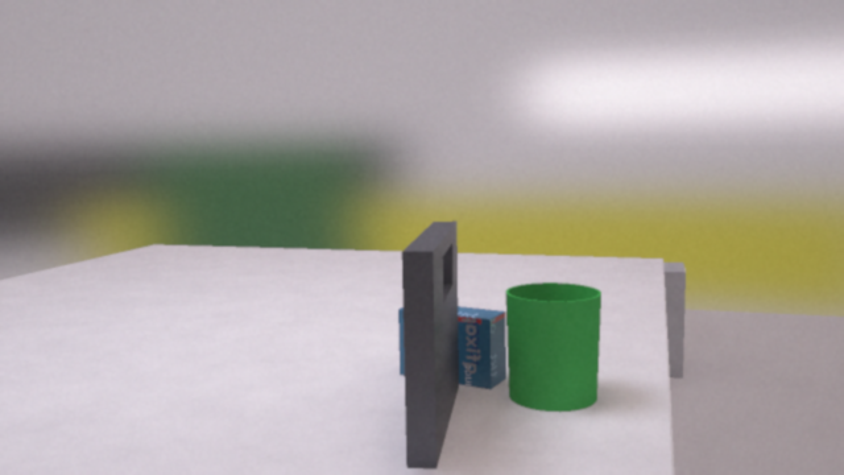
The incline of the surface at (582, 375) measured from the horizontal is 88°.
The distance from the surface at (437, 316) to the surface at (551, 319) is 14.1cm.
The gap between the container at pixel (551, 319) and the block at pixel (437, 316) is 4.7cm.
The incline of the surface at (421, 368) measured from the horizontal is 90°.
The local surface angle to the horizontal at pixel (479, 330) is 90°.
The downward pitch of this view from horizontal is 8°.
